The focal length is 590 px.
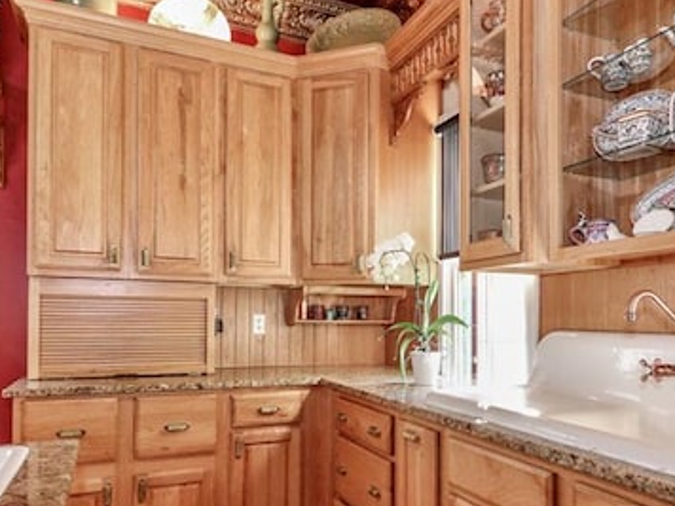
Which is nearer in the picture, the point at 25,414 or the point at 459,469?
the point at 459,469

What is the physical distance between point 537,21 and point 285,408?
180 cm

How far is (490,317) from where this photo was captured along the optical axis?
2490 mm

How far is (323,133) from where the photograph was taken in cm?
306

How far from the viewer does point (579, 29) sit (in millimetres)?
1806

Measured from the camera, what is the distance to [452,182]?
9.82 feet

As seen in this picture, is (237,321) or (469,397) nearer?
(469,397)

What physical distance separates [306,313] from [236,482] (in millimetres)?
945

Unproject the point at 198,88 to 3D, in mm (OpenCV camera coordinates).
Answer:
(-643, -765, 2928)

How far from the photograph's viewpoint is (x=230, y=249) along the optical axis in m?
2.90

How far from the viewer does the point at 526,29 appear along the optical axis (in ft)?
6.04

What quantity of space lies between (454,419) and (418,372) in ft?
2.36

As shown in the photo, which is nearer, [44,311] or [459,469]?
[459,469]

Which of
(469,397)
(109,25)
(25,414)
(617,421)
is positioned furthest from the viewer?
(109,25)

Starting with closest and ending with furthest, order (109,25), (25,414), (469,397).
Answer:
1. (469,397)
2. (25,414)
3. (109,25)

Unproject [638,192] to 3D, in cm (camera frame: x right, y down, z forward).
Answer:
(91, -18, 174)

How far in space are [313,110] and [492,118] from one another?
1259 mm

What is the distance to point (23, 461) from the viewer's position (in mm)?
1144

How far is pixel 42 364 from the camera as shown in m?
2.63

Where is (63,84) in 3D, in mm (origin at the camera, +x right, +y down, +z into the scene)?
(-1164, -712, 2716)

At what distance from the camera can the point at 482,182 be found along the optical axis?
2055mm

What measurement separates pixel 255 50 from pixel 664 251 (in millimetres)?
2218

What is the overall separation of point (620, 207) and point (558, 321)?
18.4 inches
